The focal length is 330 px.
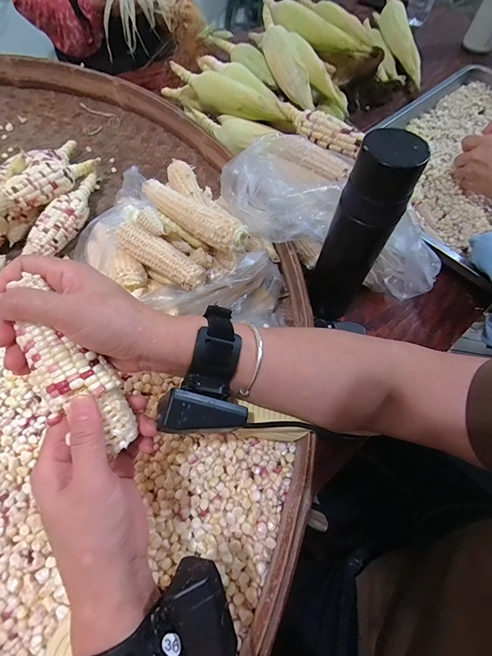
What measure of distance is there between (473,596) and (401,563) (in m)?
0.13

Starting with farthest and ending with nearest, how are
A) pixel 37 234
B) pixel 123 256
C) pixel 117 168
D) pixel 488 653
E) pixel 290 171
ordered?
1. pixel 117 168
2. pixel 290 171
3. pixel 37 234
4. pixel 123 256
5. pixel 488 653

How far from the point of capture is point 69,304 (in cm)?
21.7

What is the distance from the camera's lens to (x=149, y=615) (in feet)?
0.70

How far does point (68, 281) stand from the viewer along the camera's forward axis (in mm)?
240

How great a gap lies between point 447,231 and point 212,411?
549mm

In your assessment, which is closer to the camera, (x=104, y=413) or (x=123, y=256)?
(x=104, y=413)

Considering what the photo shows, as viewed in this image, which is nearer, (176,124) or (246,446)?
(246,446)

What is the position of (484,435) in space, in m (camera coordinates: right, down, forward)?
(0.181, 0.082, 0.251)

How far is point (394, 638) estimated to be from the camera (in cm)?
30.0

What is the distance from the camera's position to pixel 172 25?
2.384 ft

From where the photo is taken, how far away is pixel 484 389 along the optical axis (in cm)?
25.4

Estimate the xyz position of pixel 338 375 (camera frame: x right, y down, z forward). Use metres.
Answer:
(0.080, 0.041, 0.286)

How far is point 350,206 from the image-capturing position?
12.57 inches

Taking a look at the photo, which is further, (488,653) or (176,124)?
(176,124)

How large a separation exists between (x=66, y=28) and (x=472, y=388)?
1112mm

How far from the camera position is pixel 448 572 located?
27.3 cm

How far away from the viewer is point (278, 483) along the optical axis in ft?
1.18

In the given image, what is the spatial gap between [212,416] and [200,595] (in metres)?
0.11

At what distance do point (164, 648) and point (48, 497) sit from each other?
0.12 m

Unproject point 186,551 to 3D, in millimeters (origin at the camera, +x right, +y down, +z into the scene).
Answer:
(-58, 218, 321)

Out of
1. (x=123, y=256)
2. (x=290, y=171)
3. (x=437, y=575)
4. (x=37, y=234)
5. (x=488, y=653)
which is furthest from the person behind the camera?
(x=290, y=171)

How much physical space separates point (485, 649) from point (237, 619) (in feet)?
0.64
